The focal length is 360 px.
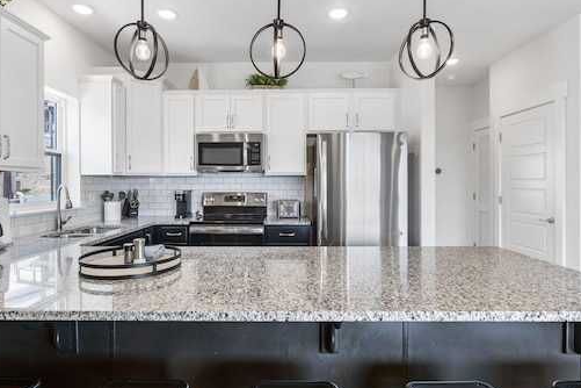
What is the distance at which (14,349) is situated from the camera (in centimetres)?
131

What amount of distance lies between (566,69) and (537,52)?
0.45m

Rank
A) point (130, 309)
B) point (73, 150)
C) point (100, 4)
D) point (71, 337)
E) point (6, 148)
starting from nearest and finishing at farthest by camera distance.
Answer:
point (130, 309), point (71, 337), point (6, 148), point (100, 4), point (73, 150)

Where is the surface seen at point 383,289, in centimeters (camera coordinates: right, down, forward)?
(30, 32, 119)

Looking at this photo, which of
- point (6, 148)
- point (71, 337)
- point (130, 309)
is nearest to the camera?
point (130, 309)

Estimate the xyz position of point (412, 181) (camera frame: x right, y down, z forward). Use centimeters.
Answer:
(121, -12, 361)

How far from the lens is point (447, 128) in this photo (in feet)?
17.1

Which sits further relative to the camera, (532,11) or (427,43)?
(532,11)

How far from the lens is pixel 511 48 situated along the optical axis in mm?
3801

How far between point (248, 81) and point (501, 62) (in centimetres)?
289

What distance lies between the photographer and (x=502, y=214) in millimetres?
4192

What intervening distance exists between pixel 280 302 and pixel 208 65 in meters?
3.66

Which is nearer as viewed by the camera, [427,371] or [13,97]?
[427,371]

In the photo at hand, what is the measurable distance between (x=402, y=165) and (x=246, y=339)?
8.00ft

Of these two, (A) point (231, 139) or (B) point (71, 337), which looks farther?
(A) point (231, 139)

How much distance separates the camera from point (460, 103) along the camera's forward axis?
521 centimetres

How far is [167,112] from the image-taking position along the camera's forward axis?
371 cm

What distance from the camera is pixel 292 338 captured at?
1.34 m

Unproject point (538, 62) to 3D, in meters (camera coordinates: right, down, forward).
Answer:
(2.40, -1.28, 3.51)

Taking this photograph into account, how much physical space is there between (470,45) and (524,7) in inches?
31.6

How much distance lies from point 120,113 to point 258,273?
272cm

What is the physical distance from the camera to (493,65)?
4.28 metres

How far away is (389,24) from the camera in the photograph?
3.15 m
